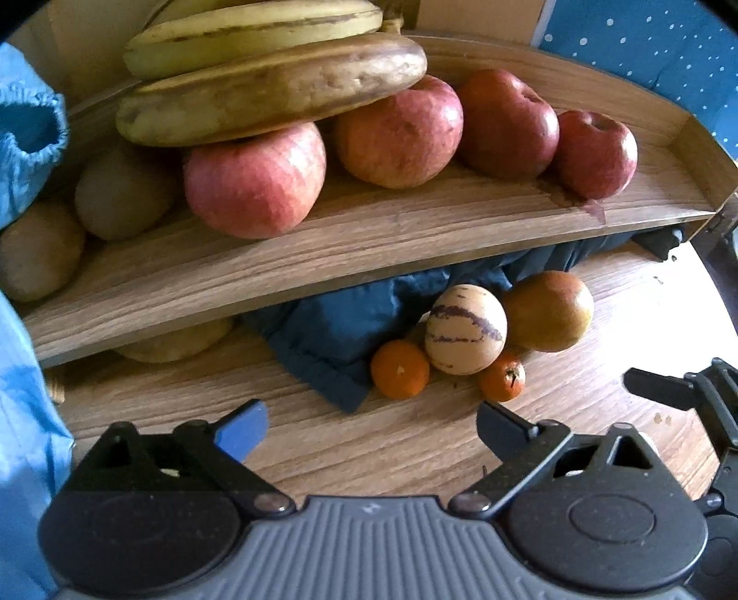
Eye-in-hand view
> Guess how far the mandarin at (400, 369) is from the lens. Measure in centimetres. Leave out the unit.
17.7
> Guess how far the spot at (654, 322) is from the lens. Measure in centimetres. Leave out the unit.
23.4
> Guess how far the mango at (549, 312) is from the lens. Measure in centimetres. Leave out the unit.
18.0
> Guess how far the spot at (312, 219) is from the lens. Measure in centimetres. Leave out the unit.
16.2
